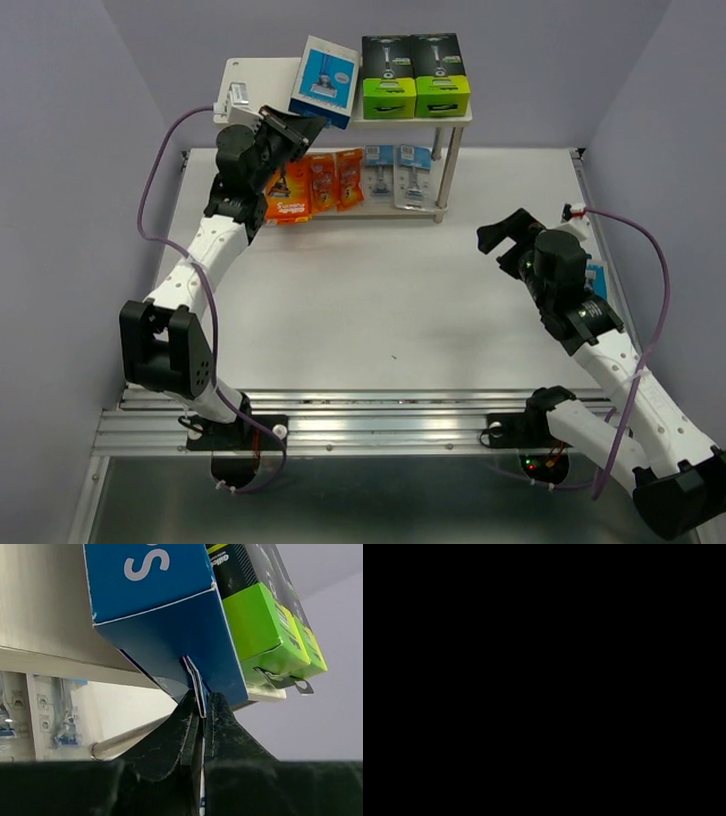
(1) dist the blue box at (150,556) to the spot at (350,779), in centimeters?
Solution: 8.5 cm
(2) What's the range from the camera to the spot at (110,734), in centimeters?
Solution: 65.0 cm
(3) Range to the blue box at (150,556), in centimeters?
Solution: 9.9 cm
